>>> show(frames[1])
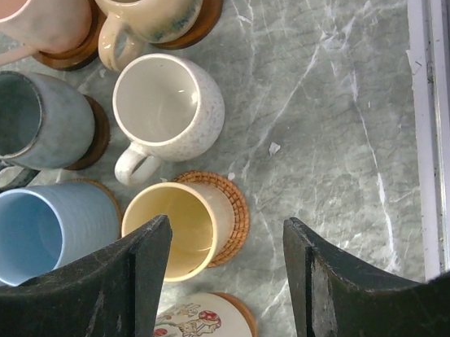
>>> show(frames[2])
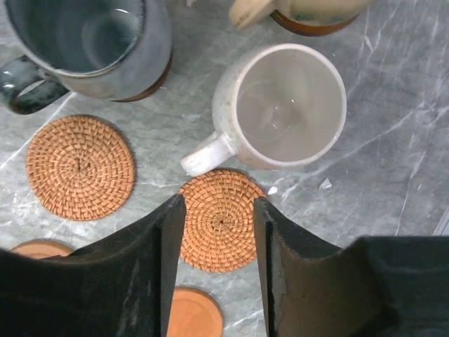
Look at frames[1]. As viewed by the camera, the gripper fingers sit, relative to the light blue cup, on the right.
